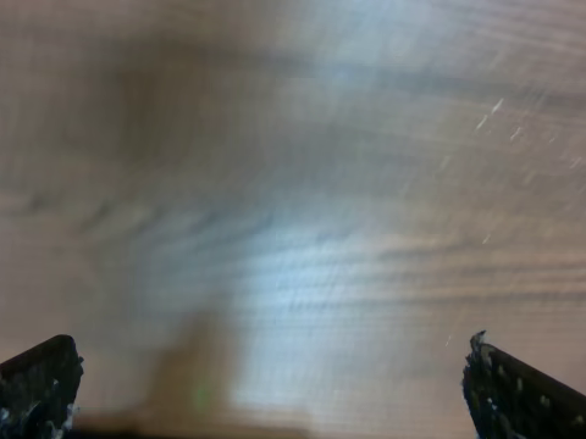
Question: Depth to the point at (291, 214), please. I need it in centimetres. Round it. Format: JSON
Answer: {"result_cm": 23}

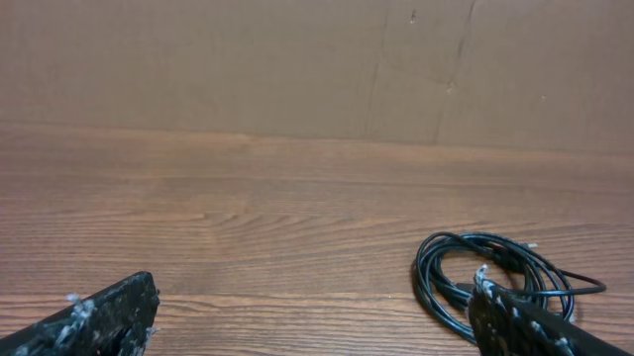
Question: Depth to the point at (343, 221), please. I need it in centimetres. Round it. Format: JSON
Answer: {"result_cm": 40}

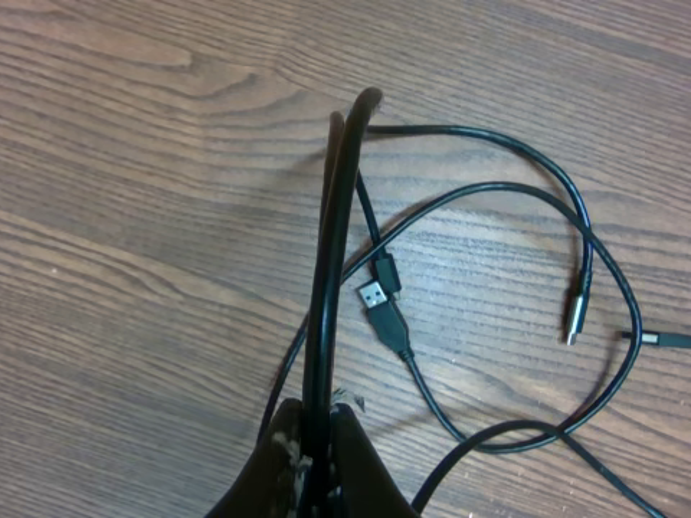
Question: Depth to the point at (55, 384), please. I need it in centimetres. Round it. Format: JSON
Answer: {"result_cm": 25}

